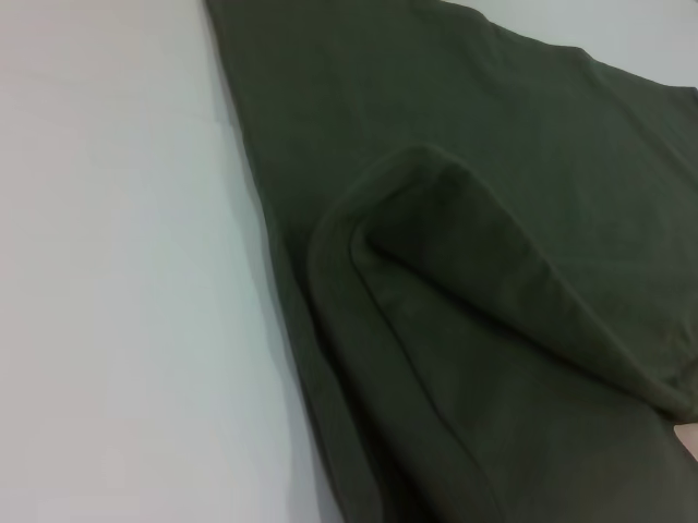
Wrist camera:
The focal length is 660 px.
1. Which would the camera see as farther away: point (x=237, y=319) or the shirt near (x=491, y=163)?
shirt near (x=491, y=163)
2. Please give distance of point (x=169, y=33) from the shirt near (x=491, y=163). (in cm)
19.2
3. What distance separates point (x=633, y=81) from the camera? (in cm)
60.4
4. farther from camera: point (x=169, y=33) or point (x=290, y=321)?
point (x=169, y=33)
